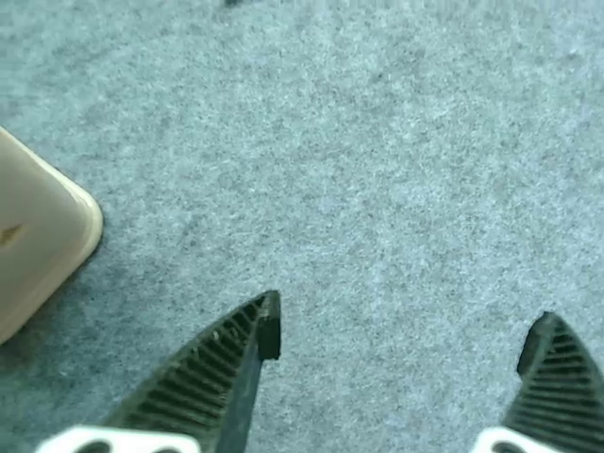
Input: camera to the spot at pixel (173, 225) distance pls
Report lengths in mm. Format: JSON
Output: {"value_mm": 181}
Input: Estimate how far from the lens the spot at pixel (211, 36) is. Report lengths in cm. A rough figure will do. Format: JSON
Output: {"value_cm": 21}
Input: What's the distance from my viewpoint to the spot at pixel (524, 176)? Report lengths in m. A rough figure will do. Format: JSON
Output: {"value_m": 0.21}
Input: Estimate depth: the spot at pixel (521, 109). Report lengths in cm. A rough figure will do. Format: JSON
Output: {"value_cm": 22}
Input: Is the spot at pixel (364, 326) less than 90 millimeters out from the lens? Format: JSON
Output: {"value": false}
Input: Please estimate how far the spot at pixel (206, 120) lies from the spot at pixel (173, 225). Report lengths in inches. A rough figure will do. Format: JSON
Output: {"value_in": 2}
